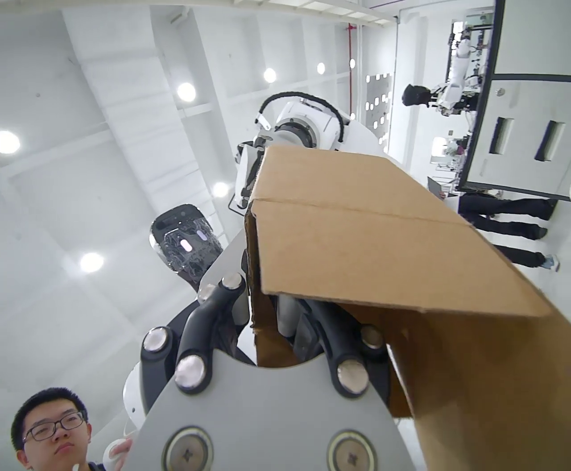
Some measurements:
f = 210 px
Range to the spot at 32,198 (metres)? 2.281m
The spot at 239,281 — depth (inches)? 3.6in
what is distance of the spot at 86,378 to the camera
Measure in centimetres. 300.6cm
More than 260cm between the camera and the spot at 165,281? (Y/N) Y
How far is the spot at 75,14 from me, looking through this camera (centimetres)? 216.0cm
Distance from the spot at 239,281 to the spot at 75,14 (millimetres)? 3954mm
